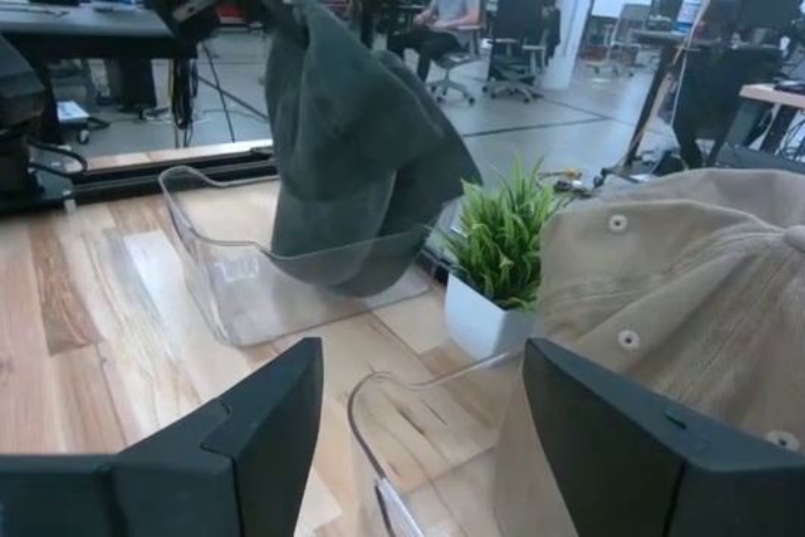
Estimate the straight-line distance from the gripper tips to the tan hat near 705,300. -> 14.5 cm
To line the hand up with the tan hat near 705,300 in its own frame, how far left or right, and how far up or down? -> 11.9 cm right / 2.2 cm down
